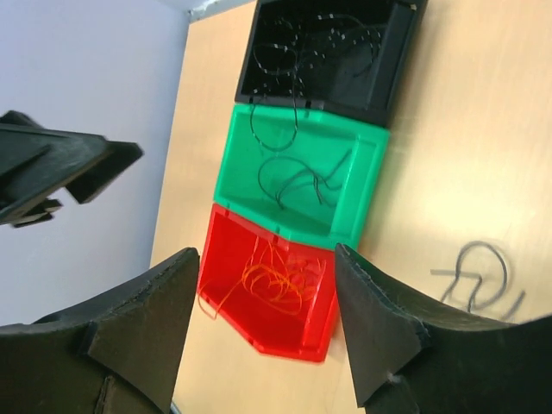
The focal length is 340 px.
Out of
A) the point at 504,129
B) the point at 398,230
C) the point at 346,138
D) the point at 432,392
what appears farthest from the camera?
the point at 346,138

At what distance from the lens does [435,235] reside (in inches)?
11.75

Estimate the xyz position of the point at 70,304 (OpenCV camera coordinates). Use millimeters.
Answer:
(-430, 198, 699)

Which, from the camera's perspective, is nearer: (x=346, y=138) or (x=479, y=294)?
(x=479, y=294)

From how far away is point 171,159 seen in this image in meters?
0.69

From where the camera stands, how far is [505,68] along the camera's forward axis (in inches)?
10.51

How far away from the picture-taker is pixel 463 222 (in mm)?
282

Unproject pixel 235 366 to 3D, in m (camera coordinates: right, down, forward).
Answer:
(-0.060, 0.228, 0.490)

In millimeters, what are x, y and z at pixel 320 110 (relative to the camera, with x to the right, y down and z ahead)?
(38, -88, 304)

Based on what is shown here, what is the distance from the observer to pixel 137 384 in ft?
0.28

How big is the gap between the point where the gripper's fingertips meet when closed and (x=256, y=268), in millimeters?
272

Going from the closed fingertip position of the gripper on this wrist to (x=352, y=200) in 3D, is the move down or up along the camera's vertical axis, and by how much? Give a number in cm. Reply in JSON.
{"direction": "up", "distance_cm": 2.8}

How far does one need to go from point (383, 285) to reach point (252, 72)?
13.84 inches

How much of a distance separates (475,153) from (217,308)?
30.3cm

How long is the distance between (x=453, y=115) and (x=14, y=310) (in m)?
0.79

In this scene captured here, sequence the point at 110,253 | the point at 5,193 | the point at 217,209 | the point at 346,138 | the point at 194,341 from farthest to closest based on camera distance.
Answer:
the point at 110,253 → the point at 194,341 → the point at 217,209 → the point at 346,138 → the point at 5,193

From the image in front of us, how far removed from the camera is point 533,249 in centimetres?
24.6

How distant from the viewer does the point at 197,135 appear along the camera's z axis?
2.034 feet

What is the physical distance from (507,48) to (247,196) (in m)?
0.30

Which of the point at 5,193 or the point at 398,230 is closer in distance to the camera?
the point at 5,193

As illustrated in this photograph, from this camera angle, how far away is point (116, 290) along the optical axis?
0.311ft

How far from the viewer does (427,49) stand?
1.034ft

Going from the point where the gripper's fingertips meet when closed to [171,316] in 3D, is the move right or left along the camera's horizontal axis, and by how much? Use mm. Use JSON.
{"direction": "left", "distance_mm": 29}

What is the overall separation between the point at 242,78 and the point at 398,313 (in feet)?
1.20

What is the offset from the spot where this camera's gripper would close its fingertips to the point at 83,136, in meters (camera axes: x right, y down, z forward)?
(-0.126, -0.068, 0.078)

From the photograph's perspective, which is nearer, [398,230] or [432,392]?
[432,392]

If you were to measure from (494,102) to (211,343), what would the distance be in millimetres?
491
